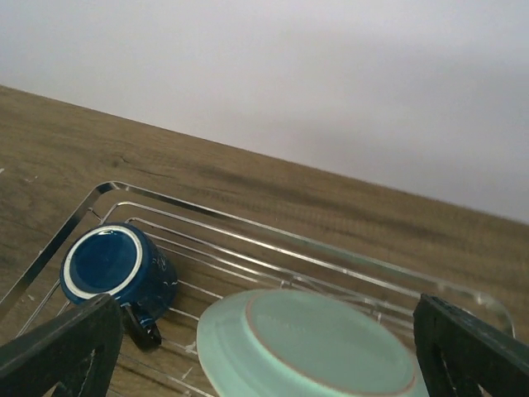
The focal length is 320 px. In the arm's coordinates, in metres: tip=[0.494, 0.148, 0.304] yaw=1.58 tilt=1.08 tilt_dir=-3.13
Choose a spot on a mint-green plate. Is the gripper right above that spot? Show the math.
Mint-green plate: at (269, 342)
Going straight down, the gripper lands at: (268, 375)
Offset right in the picture ≈ 0.000 m
Offset up in the picture ≈ 0.021 m
Picture right, in the arm's axes = (cos(yaw), sin(yaw)) = (cos(1.58), sin(1.58)) = (-0.009, 1.000)
Picture up, in the arm's axes = (-sin(yaw), cos(yaw)) = (-1.000, -0.009)
Move = offset right * picture right + offset up * picture up = 0.000 * (-0.009, 1.000) + 0.021 * (-1.000, -0.009) = (-0.021, 0.000) m
Goal = tip + move = (0.494, 0.148) + (-0.021, 0.000) = (0.473, 0.148) m
Distance to move = sqrt((-0.021)^2 + 0.000^2) = 0.021 m
Lined up (within 0.02 m)? 0.021 >= 0.02, so no
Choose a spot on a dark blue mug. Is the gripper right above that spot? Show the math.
Dark blue mug: at (112, 260)
Going straight down, the gripper lands at: (268, 375)
Offset right in the picture ≈ -0.142 m
Offset up in the picture ≈ 0.099 m
Picture right, in the arm's axes = (cos(yaw), sin(yaw)) = (cos(1.58), sin(1.58)) = (-0.009, 1.000)
Picture up, in the arm's axes = (-sin(yaw), cos(yaw)) = (-1.000, -0.009)
Move = offset right * picture right + offset up * picture up = -0.142 * (-0.009, 1.000) + 0.099 * (-1.000, -0.009) = (-0.098, -0.143) m
Goal = tip + move = (0.494, 0.148) + (-0.098, -0.143) = (0.396, 0.005) m
Distance to move = sqrt((-0.098)^2 + (-0.143)^2) = 0.173 m
Lined up (within 0.02 m)? 0.173 >= 0.02, so no
